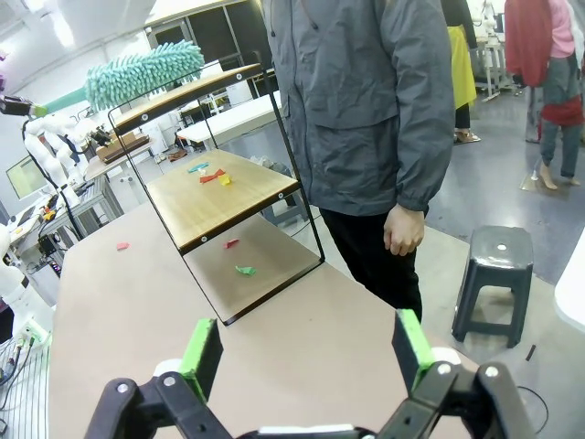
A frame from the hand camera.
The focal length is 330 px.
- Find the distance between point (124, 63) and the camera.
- 58.1 cm
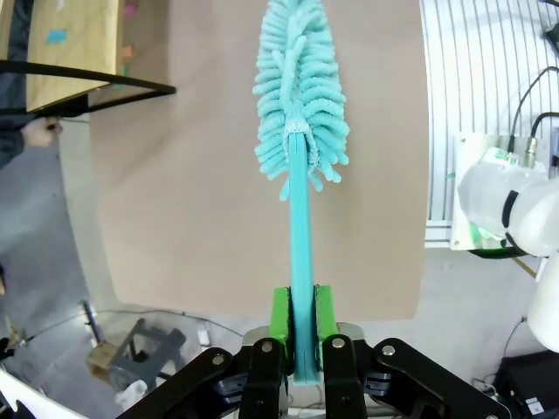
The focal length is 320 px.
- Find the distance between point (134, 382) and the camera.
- 132.0 cm
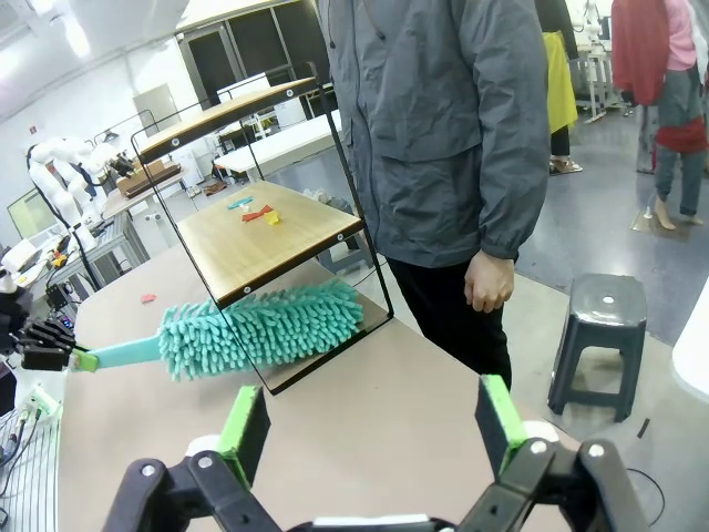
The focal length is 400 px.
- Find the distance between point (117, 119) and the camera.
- 482.7 cm
